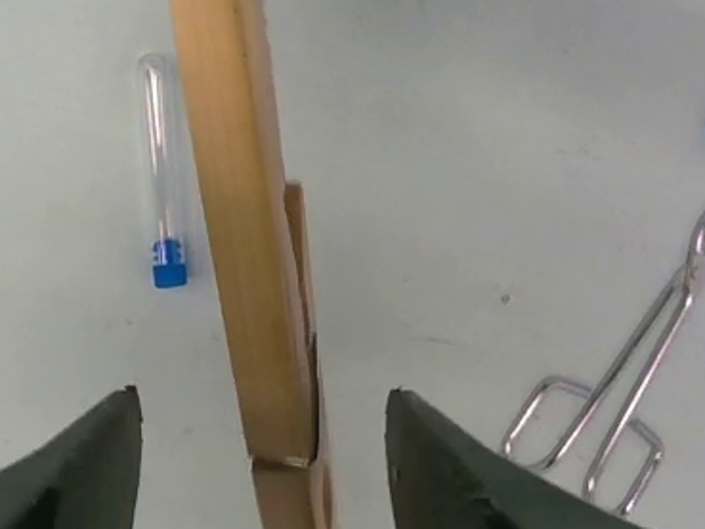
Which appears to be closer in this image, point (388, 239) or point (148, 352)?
point (148, 352)

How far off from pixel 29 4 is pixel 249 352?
19.5cm

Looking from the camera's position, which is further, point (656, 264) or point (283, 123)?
point (656, 264)

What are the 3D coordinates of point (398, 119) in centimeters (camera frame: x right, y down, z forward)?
(1.7, -5.7, 30.4)

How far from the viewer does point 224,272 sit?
12.5cm

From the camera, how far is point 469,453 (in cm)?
10.9

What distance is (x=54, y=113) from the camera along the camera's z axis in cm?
26.6

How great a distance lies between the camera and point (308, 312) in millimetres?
138

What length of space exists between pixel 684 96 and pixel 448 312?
13.7cm

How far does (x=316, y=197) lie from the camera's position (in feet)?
0.977

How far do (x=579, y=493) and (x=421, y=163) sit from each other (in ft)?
0.558

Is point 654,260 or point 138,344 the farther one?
point 654,260

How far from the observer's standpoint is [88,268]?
27.6 cm

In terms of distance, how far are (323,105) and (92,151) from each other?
9.0 centimetres

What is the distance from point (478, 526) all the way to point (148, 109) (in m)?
0.229

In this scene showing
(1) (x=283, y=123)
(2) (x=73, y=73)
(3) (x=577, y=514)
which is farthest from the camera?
(1) (x=283, y=123)

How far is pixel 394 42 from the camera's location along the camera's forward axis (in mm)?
300

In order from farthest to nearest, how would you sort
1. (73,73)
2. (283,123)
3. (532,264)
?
(532,264) > (283,123) > (73,73)

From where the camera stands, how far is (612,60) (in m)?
0.327

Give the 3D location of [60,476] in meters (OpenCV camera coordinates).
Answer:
(-0.038, 0.028, 0.093)

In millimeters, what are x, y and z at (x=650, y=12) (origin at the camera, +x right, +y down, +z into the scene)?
(121, -103, 329)

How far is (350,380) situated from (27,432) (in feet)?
0.431

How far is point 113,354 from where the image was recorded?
28.2 cm
